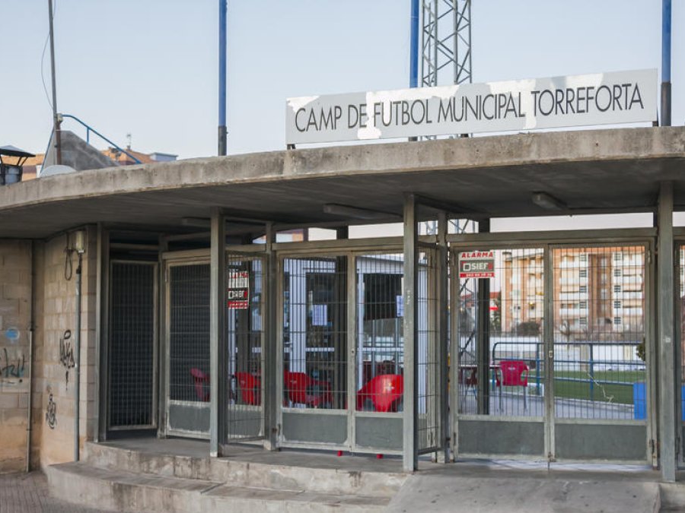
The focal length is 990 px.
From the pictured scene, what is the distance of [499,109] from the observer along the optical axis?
8753 millimetres

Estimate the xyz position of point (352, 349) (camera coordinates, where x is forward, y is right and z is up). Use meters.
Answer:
(10.92, 0.11, -1.03)

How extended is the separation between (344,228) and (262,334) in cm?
171

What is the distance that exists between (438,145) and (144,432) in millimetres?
6941

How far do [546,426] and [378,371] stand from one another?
1.98m

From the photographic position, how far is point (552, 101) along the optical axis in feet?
28.1

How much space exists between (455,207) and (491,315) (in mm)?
1229

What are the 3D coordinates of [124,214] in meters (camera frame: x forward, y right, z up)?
(11.92, -2.61, 0.50)

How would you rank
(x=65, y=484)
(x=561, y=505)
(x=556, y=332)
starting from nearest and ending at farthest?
(x=561, y=505), (x=556, y=332), (x=65, y=484)

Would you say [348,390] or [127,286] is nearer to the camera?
[348,390]

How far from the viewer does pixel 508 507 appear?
8408mm

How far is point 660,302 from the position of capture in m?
9.04

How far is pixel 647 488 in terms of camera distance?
28.5 ft

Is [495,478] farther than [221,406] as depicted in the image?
No

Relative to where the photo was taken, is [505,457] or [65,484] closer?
[505,457]

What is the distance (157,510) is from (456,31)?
32.4 feet

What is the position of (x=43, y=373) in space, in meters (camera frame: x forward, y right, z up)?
(14.57, -4.37, -1.71)

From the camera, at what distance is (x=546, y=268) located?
10.2m

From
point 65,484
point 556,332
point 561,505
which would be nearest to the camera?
point 561,505

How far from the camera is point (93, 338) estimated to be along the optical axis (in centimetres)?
1296

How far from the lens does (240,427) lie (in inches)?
456

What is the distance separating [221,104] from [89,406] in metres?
4.27

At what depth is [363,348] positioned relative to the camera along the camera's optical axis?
11.0 meters
